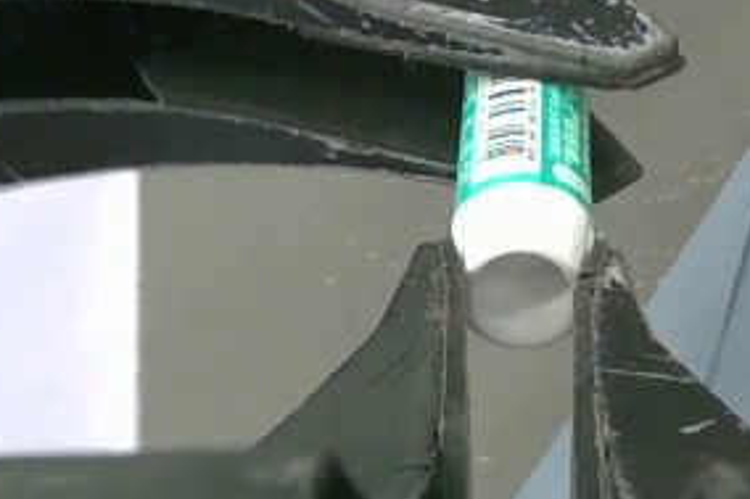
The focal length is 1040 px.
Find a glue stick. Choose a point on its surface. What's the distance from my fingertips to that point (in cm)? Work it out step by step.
Where the fingertips would meet: at (529, 274), depth ≈ 14.9 cm
Glue stick: at (524, 154), depth ≈ 13.8 cm
Forward = object depth - fingertip depth = 13.8 - 14.9 = -1.1 cm
Right of the fingertips ≈ -0.1 cm
Down from the fingertips ≈ -1.7 cm
Total distance = √(forward² + right² + down²) = √((-1.1)² + (-0.1)² + (-1.7)²) = 2.0 cm
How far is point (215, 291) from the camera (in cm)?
75.7
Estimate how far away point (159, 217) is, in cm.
85.3
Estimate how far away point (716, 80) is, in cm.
50.6
